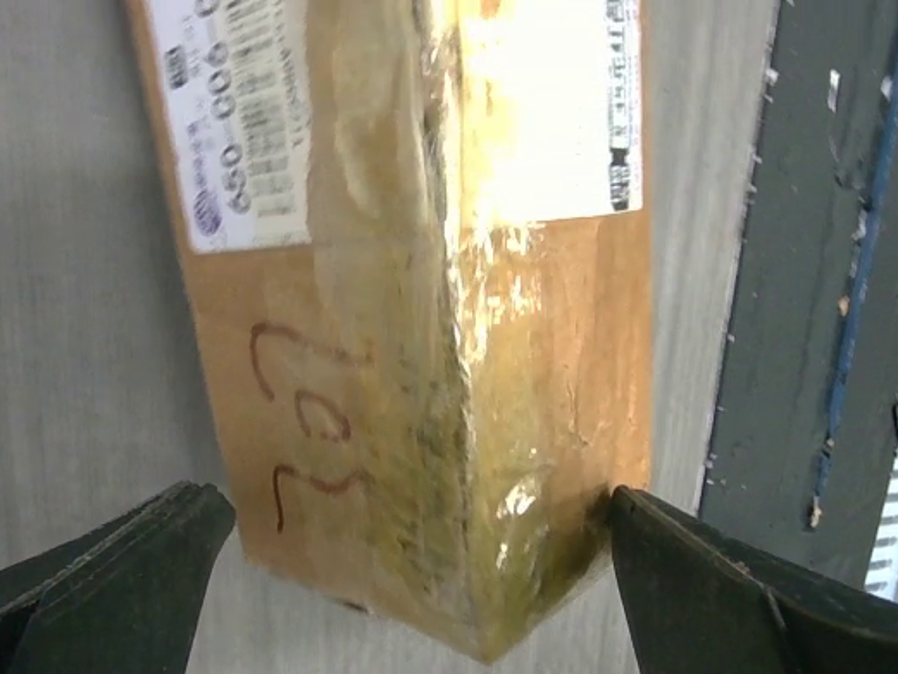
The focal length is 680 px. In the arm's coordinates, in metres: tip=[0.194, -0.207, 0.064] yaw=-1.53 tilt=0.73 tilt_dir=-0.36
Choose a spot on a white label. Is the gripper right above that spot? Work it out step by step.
White label: at (230, 56)
Where the gripper would land: (410, 500)
Error right in the picture: about -0.033 m
Error up in the picture: about 0.087 m
Picture right, in the arm's axes = (cos(yaw), sin(yaw)) = (cos(-1.53), sin(-1.53)) = (0.041, -0.999)
Picture up, in the arm's axes = (-sin(yaw), cos(yaw)) = (0.999, 0.041)
Move = error right * picture right + error up * picture up = -0.033 * (0.041, -0.999) + 0.087 * (0.999, 0.041) = (0.086, 0.037) m
Target = tip + move = (0.194, -0.207) + (0.086, 0.037) = (0.280, -0.170) m
Distance to move = sqrt(0.086^2 + 0.037^2) = 0.094 m
Lined up (within 0.02 m)? 0.094 >= 0.02, so no
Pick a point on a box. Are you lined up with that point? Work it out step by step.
Box: at (407, 181)
Where the gripper would land: (410, 500)
Error right in the picture: about -0.010 m
Error up in the picture: about 0.063 m
Picture right, in the arm's axes = (cos(yaw), sin(yaw)) = (cos(-1.53), sin(-1.53)) = (0.041, -0.999)
Picture up, in the arm's axes = (-sin(yaw), cos(yaw)) = (0.999, 0.041)
Move = error right * picture right + error up * picture up = -0.010 * (0.041, -0.999) + 0.063 * (0.999, 0.041) = (0.063, 0.013) m
Target = tip + move = (0.194, -0.207) + (0.063, 0.013) = (0.257, -0.194) m
Distance to move = sqrt(0.063^2 + 0.013^2) = 0.064 m
Lined up (within 0.02 m)? 0.064 >= 0.02, so no
